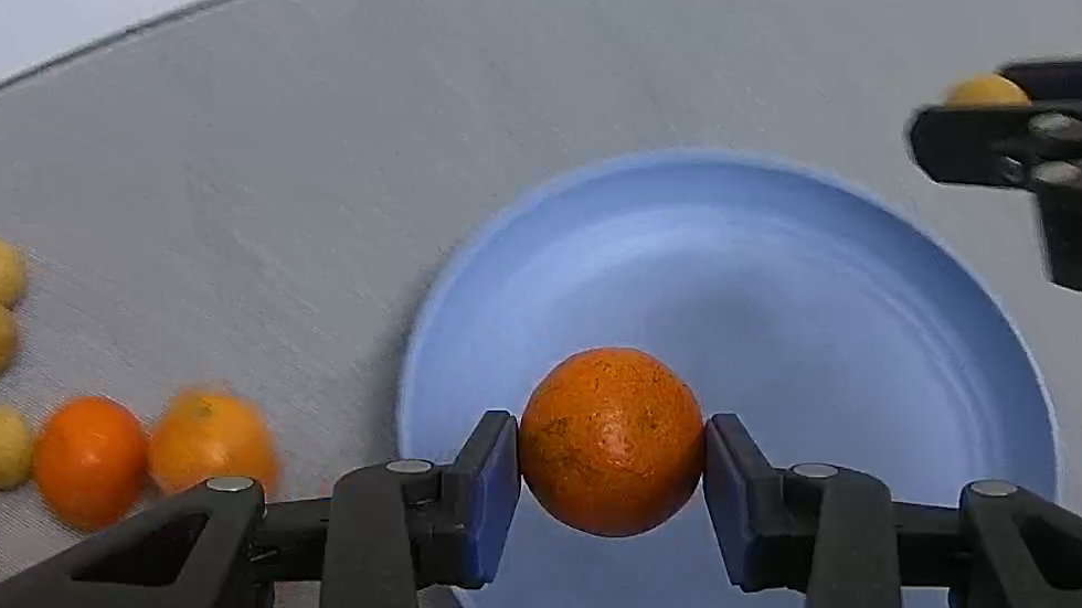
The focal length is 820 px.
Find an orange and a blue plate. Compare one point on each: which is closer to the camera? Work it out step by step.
Orange: at (611, 444), depth ≈ 13.8 cm
Blue plate: at (813, 315), depth ≈ 27.5 cm
Comparison: 13.8 < 27.5
Closer: orange
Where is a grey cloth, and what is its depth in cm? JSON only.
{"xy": [242, 190], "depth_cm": 28.5}
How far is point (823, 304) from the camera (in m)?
0.278
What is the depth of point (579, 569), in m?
0.210
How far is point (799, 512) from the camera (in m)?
0.100
